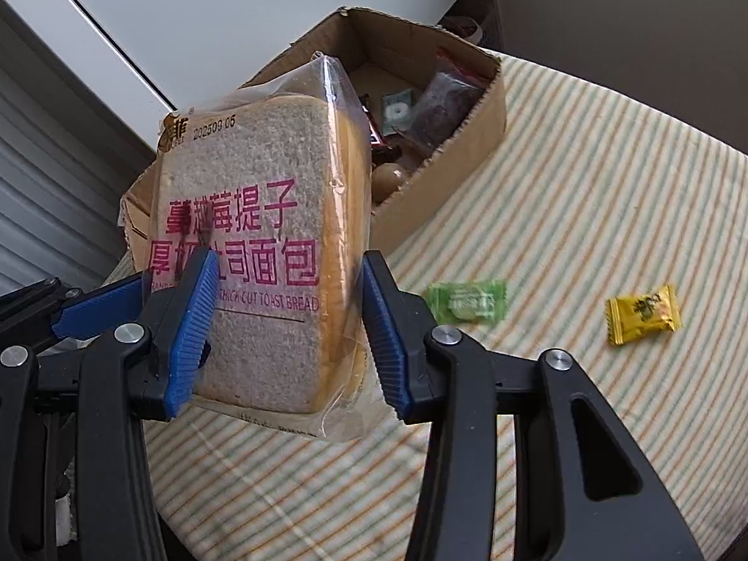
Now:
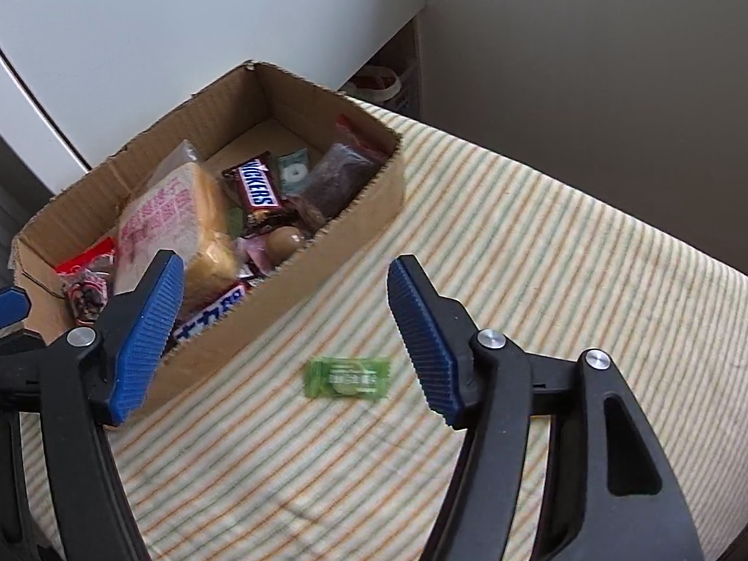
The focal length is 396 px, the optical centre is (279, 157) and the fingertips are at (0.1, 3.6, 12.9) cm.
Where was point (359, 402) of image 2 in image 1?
[478, 327]
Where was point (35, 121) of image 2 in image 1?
[137, 86]
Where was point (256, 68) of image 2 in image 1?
[349, 14]
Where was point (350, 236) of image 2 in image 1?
[462, 160]
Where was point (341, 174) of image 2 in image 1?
[447, 100]
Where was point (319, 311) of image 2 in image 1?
[436, 237]
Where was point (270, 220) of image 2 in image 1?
[375, 158]
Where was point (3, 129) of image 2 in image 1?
[105, 96]
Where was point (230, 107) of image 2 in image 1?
[329, 53]
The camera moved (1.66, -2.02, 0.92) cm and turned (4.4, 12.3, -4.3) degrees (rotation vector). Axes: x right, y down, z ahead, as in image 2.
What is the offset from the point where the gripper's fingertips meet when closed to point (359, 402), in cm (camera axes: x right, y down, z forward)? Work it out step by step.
Same point in image 1: (478, 327)
Lens distortion: too large to triangulate
Depth ≈ 17.8 cm
Right of the camera ≈ 4.2 cm
Down from the camera ≈ 13.0 cm
From the fingertips = (right, down, depth) - fingertips = (4.2, 13.0, 17.8) - (0.1, 3.6, 12.9) = (4.1, 9.4, 4.9) cm
Is that point where the fingertips would close? no
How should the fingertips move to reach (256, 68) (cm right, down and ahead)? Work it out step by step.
Same point in image 1: (349, 14)
Lens distortion: too large to triangulate
Depth ≈ 31.6 cm
Right of the camera = (x - centre x) · depth / focal length = (256 - 279) · 31.6 / 396 = -1.8 cm
Down from the camera = (y - centre y) · depth / focal length = (68 - 157) · 31.6 / 396 = -7.1 cm
From the fingertips = (right, down, depth) - fingertips = (-1.8, -7.1, 31.6) - (0.1, 3.6, 12.9) = (-1.9, -10.7, 18.7) cm
Is that point where the fingertips would close? no
